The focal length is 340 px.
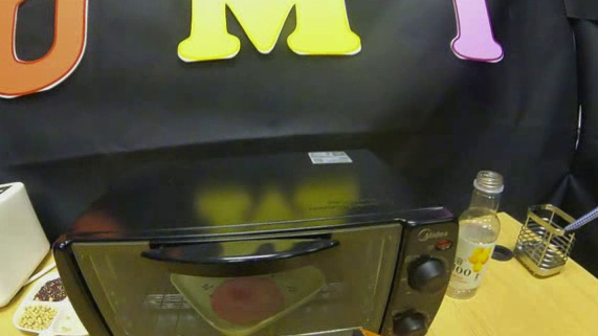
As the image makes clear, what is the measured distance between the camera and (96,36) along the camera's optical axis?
1.601ft

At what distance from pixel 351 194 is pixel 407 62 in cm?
46.2

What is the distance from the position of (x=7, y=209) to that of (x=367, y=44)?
0.712m

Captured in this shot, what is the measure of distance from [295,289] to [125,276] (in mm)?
134

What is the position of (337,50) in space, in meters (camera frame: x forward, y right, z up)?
(0.588, 0.074, 0.249)

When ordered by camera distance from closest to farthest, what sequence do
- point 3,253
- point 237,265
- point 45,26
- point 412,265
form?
point 237,265 < point 412,265 < point 3,253 < point 45,26

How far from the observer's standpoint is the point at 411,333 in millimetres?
258

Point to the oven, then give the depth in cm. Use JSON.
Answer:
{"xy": [256, 288], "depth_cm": 24.2}

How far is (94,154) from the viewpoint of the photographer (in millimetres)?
520

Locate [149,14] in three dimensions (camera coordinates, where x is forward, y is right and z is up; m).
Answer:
(0.504, -0.260, 0.325)

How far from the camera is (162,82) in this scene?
53.3cm

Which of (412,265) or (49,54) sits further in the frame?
(49,54)

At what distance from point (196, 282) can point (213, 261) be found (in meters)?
0.049

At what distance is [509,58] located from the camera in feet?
2.116

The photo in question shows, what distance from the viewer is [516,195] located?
732 mm

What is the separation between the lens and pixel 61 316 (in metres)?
0.307

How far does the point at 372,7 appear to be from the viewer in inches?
23.00

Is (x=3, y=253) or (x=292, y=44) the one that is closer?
(x=3, y=253)
